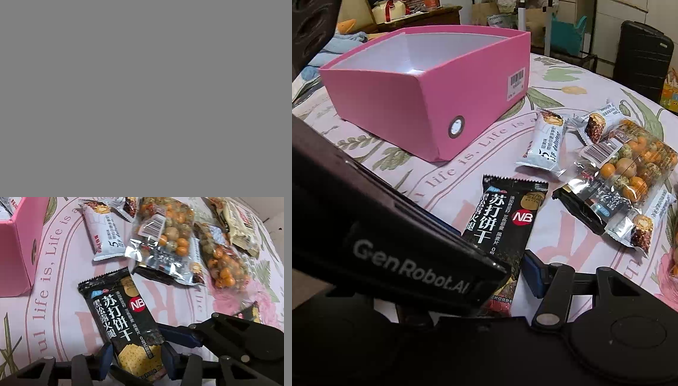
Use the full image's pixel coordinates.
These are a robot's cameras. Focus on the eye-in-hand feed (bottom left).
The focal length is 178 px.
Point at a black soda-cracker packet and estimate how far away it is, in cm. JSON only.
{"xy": [124, 323], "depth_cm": 17.0}
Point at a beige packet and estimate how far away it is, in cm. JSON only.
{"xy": [240, 223], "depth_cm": 32.2}
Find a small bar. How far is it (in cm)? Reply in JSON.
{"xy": [128, 199], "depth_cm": 23.2}
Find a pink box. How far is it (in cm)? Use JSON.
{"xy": [3, 254], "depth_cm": 9.1}
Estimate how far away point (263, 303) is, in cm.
31.8
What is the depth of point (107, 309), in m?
0.174
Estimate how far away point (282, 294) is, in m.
0.370
